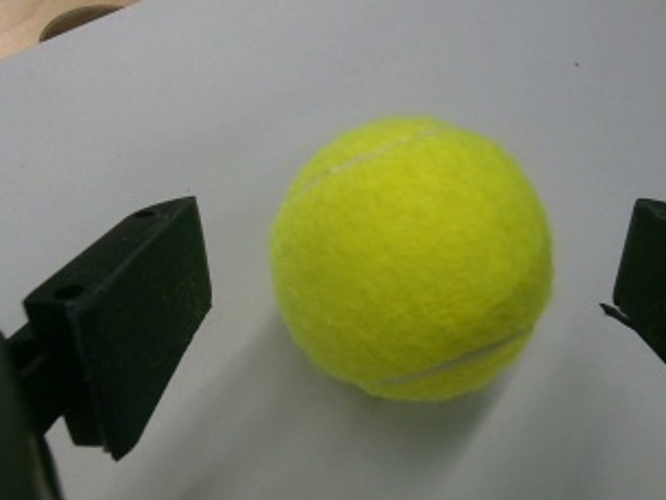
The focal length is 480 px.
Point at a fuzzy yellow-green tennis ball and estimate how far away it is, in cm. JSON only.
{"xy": [411, 245], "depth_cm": 8.5}
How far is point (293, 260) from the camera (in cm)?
9.6
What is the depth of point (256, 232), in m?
0.15
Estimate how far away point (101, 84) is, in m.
0.17
